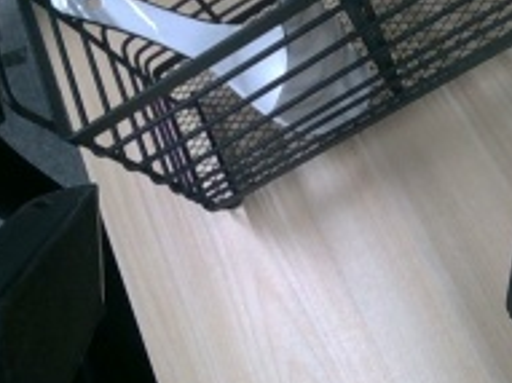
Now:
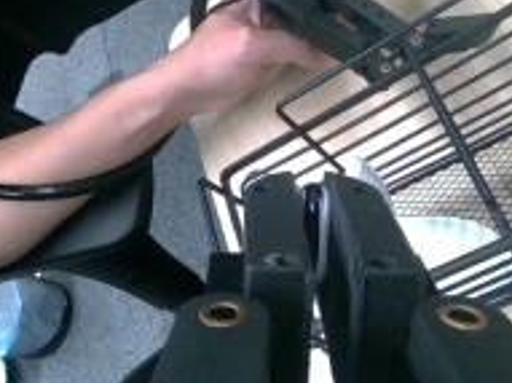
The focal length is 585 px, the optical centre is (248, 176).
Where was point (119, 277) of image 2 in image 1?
out of view
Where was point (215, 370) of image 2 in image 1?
on the gripper
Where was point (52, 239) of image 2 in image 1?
out of view
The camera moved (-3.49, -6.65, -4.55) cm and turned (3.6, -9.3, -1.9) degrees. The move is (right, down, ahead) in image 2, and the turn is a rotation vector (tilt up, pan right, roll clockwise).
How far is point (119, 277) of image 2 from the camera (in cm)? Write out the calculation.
In image 1: out of view, so can't triangulate
Estimated depth ≈ 56.2 cm
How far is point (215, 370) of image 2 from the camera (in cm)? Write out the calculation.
In image 1: it moves with the camera, so can't triangulate
Estimated depth ≈ 6.0 cm
